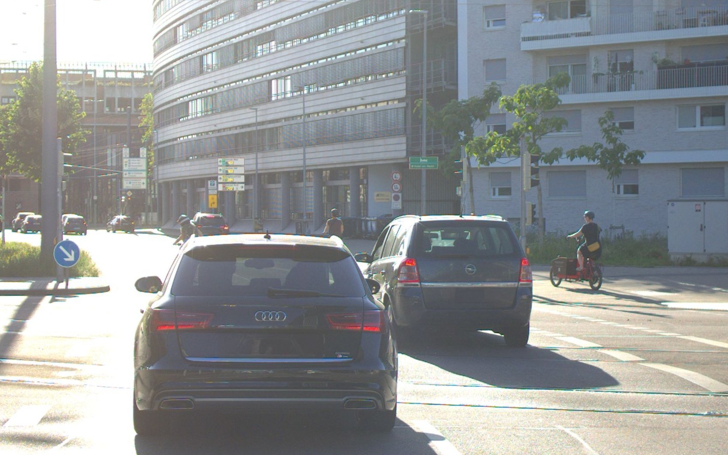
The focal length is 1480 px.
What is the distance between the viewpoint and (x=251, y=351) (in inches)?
367

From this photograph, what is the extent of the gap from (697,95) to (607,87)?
481cm

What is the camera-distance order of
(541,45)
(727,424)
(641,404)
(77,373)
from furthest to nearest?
1. (541,45)
2. (77,373)
3. (641,404)
4. (727,424)

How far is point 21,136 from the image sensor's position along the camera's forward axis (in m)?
50.1

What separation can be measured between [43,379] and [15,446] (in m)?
5.09

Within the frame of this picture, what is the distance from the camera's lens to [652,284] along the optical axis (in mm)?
36347

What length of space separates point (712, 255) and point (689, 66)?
2980cm

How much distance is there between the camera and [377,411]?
30.7 feet

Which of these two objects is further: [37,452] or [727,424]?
[727,424]

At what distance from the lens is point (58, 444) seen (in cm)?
1043

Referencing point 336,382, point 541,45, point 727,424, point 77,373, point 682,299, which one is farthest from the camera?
point 541,45

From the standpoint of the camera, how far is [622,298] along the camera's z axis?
32.6 m

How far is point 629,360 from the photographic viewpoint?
1712 centimetres

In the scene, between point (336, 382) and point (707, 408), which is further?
point (707, 408)

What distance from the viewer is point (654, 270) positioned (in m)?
42.0

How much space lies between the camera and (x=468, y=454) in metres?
10.1

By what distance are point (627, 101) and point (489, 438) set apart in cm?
6209

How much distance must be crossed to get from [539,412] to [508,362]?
4301 mm

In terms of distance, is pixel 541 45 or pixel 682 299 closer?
pixel 682 299

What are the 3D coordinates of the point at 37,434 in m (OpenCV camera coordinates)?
(-2.45, 1.54, 11.10)

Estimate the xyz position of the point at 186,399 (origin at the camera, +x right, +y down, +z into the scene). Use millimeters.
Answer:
(-1112, 1067, 9268)

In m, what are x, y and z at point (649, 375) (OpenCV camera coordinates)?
(2.93, 1.51, 15.24)

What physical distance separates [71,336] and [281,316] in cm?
1183
